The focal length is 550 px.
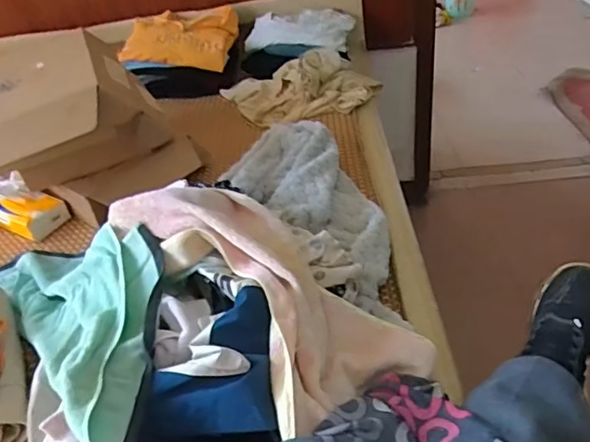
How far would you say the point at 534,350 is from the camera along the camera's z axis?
0.684m

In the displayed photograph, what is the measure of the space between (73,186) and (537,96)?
2031mm

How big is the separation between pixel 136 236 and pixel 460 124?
1.877m

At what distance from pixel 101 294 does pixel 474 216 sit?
5.124 feet

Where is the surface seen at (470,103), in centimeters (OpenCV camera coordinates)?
(77.6, -51.9, 240.9)

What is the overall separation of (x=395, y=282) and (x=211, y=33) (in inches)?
37.90

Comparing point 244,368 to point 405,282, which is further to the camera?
point 405,282

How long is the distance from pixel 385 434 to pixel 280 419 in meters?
0.123

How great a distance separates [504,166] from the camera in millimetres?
2201

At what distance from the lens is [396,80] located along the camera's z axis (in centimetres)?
177.3

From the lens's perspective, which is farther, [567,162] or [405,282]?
[567,162]

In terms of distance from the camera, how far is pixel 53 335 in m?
0.776

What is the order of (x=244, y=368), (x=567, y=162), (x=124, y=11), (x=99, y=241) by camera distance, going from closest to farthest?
(x=244, y=368), (x=99, y=241), (x=124, y=11), (x=567, y=162)

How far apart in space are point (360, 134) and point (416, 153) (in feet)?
2.413

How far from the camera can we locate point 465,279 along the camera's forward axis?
6.588 feet

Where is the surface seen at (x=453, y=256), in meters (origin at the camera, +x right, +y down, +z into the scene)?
(0.593, 0.133, 2.035)

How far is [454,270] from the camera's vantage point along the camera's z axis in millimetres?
2026

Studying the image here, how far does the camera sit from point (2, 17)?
1.690m

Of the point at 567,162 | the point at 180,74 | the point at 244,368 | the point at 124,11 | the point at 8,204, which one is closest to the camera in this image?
the point at 244,368

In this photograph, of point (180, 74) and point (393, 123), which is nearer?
point (180, 74)

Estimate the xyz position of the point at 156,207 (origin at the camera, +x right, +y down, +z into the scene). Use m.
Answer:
(-0.197, -0.019, 0.788)

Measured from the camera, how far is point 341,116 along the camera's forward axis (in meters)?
1.295

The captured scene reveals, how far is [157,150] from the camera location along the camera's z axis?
1139mm
